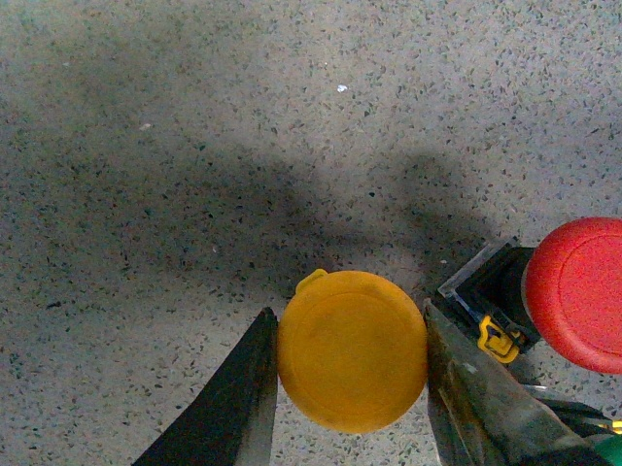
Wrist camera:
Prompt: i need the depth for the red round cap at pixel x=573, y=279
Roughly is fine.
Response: 9 centimeters

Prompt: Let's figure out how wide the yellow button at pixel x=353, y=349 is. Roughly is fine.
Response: 4 centimeters

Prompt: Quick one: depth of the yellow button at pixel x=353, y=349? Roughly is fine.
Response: 9 centimeters

